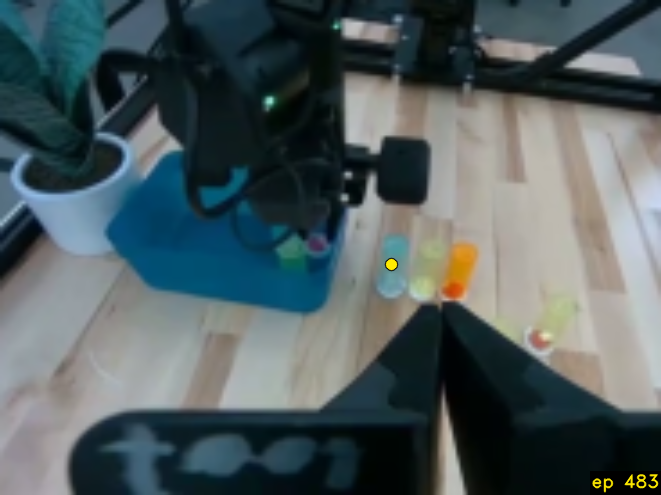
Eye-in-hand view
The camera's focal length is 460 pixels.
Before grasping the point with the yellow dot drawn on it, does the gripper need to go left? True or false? True.
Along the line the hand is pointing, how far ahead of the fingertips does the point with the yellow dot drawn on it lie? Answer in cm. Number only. 27.4
